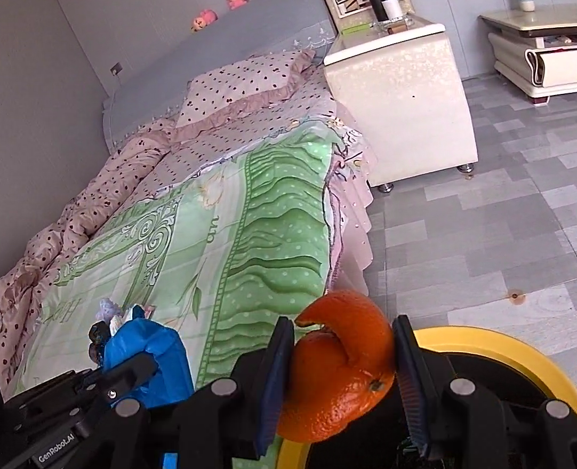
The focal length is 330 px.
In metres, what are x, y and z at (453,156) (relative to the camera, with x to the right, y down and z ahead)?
(0.625, -0.309, 1.121)

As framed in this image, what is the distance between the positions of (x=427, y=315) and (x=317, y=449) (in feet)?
2.17

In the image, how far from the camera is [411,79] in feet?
3.19

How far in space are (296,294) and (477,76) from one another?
7.321ft

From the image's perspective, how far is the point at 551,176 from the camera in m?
0.91

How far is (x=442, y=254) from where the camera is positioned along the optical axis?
0.94 m

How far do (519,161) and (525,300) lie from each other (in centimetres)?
67.0

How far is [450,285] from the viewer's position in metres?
0.85

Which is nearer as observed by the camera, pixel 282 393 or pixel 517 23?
pixel 282 393

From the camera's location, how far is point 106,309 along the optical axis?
20.61 inches

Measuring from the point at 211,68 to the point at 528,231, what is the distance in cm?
192.2

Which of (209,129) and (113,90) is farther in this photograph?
(113,90)

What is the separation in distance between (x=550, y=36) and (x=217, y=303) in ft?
6.08

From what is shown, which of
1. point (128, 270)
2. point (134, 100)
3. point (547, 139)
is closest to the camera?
point (128, 270)

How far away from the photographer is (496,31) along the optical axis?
4.991ft

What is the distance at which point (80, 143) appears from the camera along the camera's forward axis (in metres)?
2.18

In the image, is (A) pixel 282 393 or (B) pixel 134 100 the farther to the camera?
(B) pixel 134 100

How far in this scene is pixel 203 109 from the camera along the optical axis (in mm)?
1658

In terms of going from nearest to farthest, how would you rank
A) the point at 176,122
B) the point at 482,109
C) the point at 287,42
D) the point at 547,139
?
the point at 547,139 < the point at 482,109 < the point at 287,42 < the point at 176,122

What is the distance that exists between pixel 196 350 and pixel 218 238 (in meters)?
0.22

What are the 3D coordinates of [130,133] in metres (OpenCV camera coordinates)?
(-1.236, -0.765, 2.233)

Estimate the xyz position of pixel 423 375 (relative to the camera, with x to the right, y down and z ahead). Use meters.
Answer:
(0.035, 0.038, 0.077)

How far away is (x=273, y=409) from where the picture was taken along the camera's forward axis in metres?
0.08
